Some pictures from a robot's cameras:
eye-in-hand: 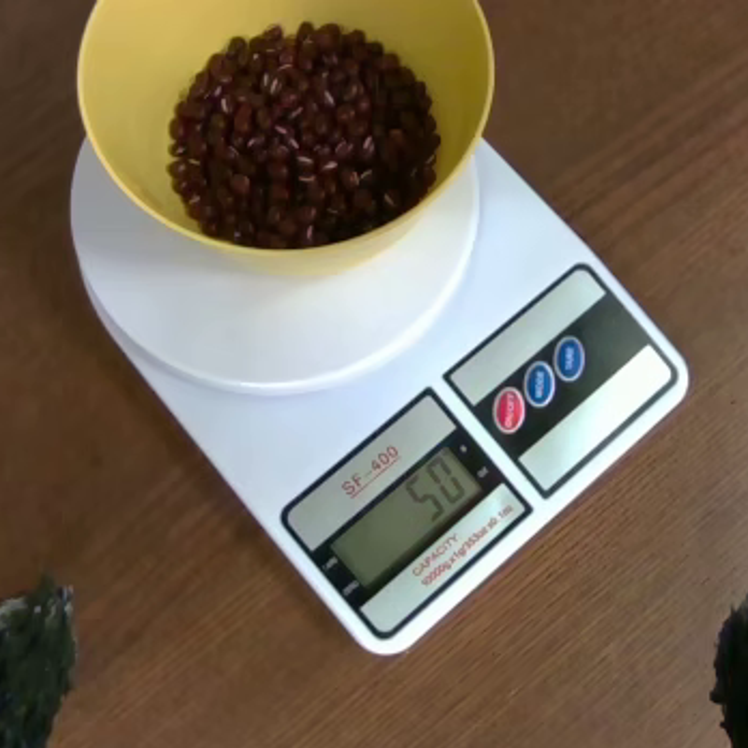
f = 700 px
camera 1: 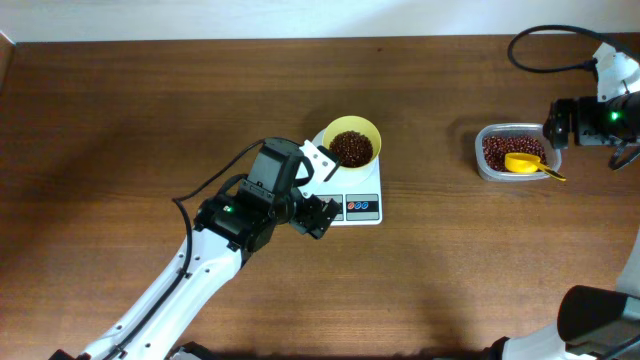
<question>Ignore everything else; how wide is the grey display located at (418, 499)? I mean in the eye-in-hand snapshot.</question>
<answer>2.2 cm, roughly.</answer>
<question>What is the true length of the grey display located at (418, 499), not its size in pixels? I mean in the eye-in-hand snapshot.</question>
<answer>Around 5.1 cm long.</answer>
